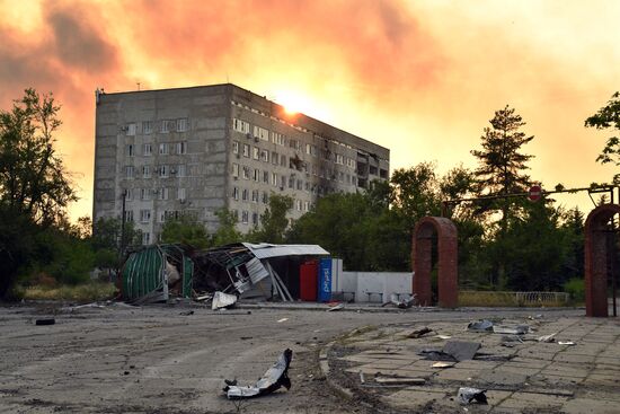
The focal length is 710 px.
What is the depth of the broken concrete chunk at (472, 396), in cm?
864.8
